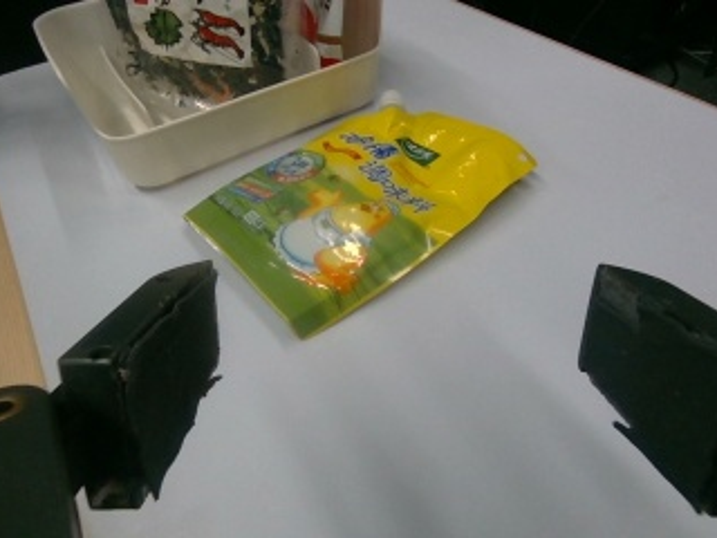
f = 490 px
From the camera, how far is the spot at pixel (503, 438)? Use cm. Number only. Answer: 22.1
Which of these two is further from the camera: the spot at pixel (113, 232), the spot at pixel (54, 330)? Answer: spot at pixel (113, 232)
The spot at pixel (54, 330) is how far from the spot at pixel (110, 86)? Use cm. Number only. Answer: 22.2
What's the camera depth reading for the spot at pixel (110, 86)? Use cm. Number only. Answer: 39.5
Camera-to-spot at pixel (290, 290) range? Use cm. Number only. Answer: 26.4
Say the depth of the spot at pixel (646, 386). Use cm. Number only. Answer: 7.7
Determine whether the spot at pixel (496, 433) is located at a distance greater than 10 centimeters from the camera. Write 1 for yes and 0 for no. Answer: 1
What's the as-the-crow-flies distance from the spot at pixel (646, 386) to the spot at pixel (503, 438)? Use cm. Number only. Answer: 15.6
